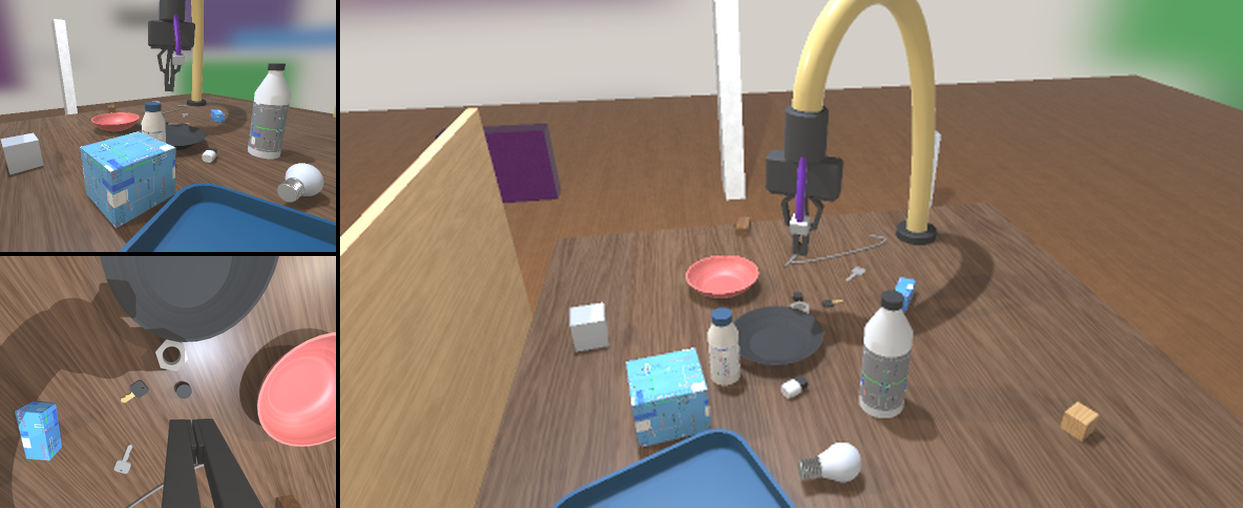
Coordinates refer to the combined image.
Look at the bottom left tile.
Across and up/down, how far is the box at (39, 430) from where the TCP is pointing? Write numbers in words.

seventeen centimetres left, six centimetres down

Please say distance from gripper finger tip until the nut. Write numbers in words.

ten centimetres

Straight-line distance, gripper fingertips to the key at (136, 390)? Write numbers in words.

twelve centimetres

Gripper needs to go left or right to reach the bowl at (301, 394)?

right

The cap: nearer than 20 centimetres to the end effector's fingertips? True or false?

true

